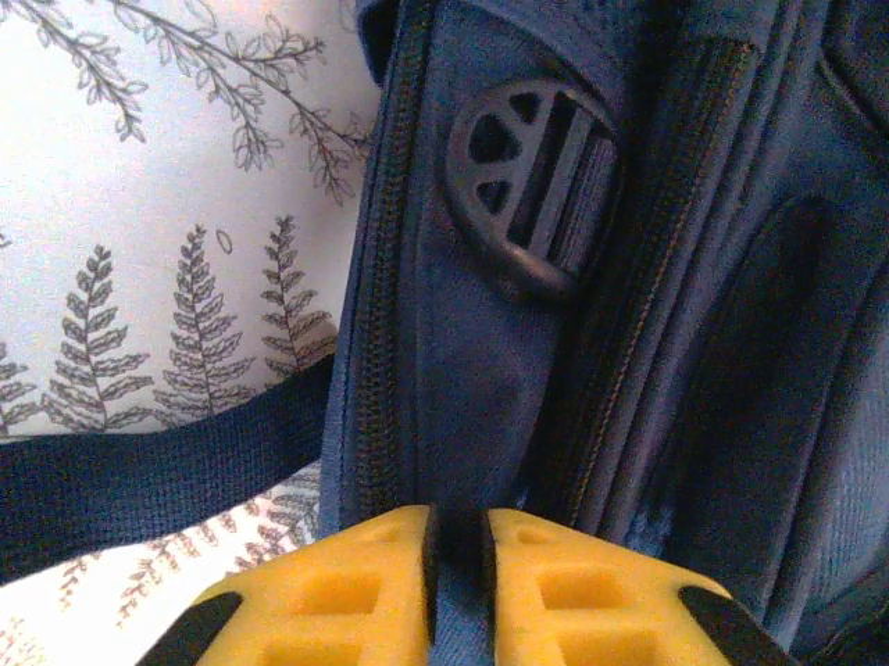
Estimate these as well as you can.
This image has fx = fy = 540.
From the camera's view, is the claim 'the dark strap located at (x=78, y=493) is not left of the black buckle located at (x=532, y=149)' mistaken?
yes
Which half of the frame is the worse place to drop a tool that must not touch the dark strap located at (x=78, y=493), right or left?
left
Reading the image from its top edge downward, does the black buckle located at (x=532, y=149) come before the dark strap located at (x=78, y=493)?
yes
